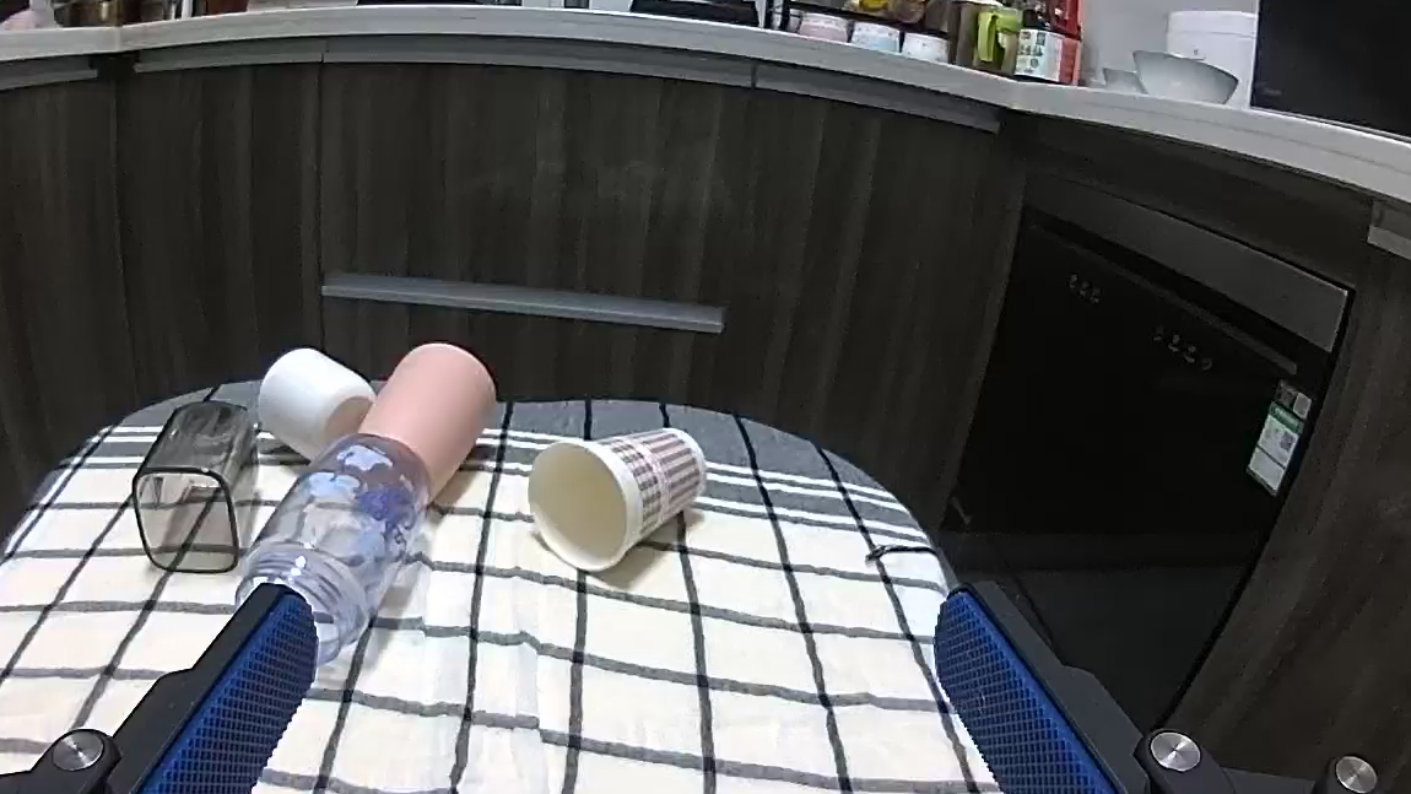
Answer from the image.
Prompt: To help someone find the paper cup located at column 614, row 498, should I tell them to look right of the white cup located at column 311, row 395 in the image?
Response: yes

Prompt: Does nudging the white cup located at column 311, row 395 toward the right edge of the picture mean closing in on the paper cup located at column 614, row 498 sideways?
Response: yes

